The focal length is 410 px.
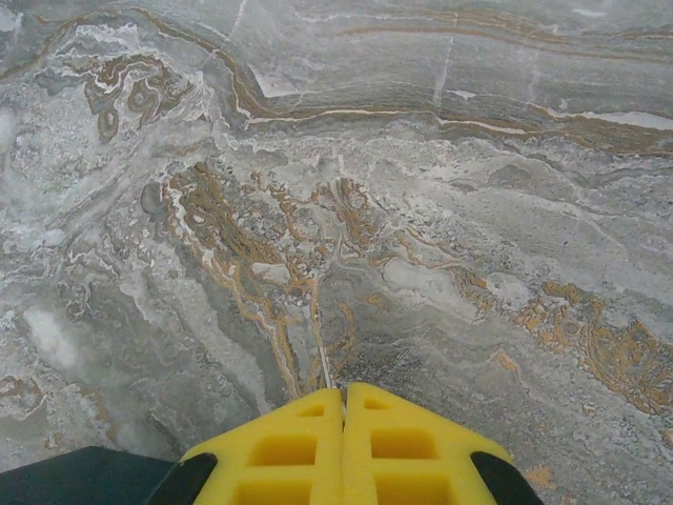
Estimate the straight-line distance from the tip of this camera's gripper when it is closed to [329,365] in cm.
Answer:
6.4

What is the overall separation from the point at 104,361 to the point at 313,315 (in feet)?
0.287

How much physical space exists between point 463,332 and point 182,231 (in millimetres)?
123

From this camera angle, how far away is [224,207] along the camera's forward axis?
17.8 cm

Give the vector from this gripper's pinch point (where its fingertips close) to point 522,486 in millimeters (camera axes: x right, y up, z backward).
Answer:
(24, 4, 39)

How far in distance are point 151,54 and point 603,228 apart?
0.724 ft

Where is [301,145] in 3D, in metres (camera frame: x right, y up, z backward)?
(-0.017, 0.047, -0.182)

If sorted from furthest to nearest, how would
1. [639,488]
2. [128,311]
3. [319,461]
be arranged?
[128,311], [639,488], [319,461]

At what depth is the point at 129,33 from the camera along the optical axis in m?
0.208

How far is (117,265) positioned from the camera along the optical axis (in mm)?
176

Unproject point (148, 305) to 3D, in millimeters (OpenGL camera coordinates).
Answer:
(-79, -22, -170)

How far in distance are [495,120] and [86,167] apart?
187 mm

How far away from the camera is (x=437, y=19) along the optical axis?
0.192 meters

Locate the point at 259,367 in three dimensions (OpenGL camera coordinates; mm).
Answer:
(-31, -45, -159)

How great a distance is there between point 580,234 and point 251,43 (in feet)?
0.562

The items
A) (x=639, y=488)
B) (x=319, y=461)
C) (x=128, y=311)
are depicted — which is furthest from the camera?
(x=128, y=311)

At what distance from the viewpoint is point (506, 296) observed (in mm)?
157

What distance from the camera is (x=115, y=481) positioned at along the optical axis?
14.4 centimetres

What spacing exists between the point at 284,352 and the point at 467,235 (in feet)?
0.283

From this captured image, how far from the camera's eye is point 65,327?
0.560 ft

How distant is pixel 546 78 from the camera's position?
17.9cm

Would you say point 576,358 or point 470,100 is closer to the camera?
point 576,358

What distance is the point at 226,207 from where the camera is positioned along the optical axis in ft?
0.584

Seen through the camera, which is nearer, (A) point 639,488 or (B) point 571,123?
(A) point 639,488

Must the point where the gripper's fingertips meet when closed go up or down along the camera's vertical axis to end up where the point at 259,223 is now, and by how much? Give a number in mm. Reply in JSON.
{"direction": "up", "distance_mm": 48}

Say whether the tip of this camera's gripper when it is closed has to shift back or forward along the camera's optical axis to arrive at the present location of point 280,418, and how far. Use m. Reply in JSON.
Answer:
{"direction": "back", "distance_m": 0.017}

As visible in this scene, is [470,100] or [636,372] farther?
[470,100]
